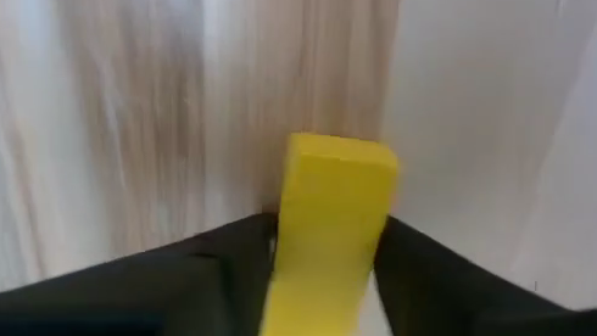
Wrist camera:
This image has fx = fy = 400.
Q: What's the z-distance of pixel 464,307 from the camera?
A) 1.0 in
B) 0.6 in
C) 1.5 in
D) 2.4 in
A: D
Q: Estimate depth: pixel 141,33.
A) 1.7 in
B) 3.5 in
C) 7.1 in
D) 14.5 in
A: B
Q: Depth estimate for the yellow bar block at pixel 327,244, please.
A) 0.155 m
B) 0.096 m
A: B
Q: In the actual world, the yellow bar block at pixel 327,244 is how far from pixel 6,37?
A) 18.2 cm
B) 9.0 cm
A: B
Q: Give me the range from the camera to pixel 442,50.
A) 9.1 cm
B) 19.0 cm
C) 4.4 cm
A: A
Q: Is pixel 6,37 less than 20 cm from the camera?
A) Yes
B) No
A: A
